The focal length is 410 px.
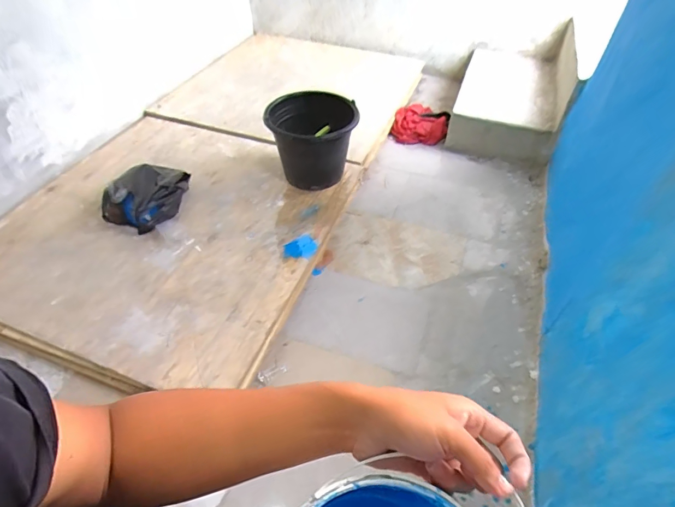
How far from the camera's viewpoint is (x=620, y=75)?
3.728 ft

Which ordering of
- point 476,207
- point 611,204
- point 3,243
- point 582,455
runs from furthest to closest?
1. point 476,207
2. point 3,243
3. point 611,204
4. point 582,455

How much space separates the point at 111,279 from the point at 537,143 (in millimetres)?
1661

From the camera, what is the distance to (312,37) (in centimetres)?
254.3

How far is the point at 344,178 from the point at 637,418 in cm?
116.0

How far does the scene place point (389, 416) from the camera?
0.316m

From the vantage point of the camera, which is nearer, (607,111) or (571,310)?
(571,310)

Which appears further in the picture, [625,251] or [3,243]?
[3,243]

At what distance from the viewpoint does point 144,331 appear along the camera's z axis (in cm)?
112.2

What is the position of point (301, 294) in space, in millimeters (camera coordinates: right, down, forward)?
(-115, 131, 1321)

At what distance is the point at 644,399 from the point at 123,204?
1410 millimetres

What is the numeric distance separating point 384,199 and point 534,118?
28.73 inches

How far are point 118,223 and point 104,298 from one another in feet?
1.011

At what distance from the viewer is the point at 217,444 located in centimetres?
34.4

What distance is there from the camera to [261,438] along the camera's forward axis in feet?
1.140

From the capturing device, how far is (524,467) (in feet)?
1.059

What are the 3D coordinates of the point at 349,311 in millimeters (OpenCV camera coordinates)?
(38, 180, 1275)

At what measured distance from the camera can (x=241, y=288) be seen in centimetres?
122.4

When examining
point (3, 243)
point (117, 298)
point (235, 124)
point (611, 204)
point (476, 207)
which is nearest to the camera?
point (611, 204)

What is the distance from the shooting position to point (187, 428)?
1.127 feet

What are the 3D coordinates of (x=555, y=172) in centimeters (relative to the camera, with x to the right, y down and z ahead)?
(83.8, -31.0, 157.7)

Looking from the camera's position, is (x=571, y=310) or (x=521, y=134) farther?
(x=521, y=134)

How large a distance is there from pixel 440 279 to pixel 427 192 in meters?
0.507
